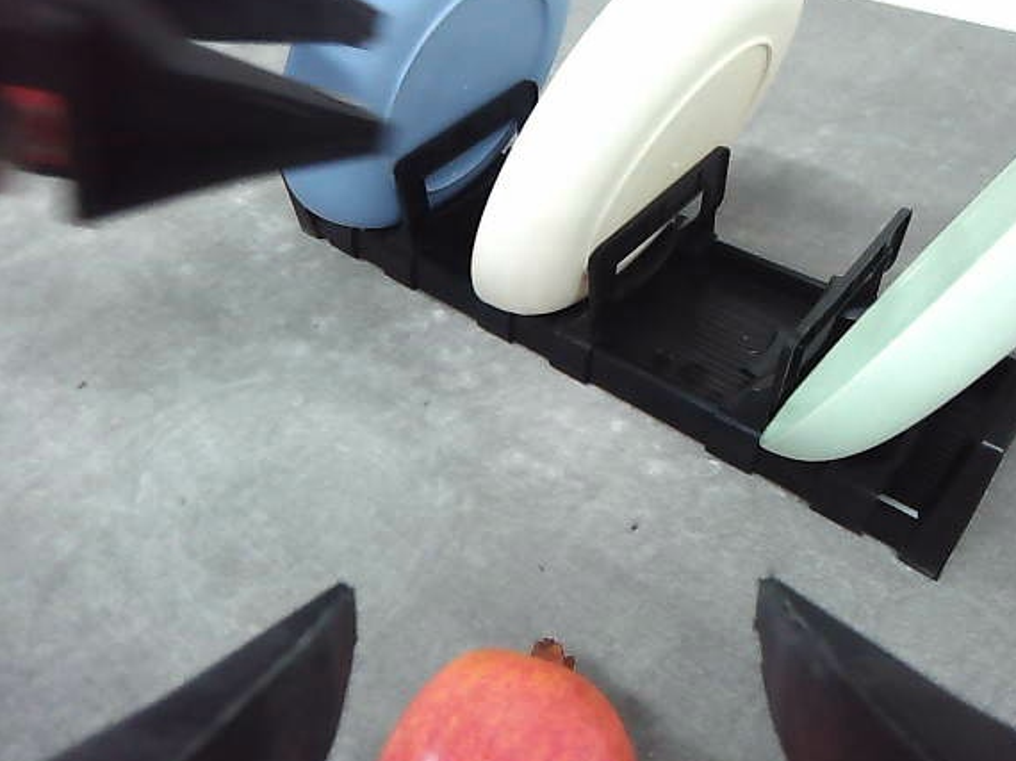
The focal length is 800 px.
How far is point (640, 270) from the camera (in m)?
0.40
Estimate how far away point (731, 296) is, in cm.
42.1
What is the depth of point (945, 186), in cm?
48.1
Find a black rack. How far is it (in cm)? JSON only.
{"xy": [706, 332], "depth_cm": 40.6}
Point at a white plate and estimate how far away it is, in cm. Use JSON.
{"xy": [663, 82], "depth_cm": 27.7}
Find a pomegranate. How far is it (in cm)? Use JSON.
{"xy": [508, 751], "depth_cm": 21.4}
